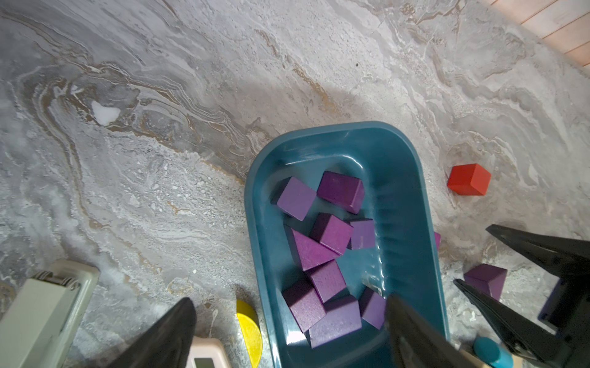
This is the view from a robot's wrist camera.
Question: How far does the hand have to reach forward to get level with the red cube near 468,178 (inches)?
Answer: ~6.9 in

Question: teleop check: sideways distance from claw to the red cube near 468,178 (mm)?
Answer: 225 mm right

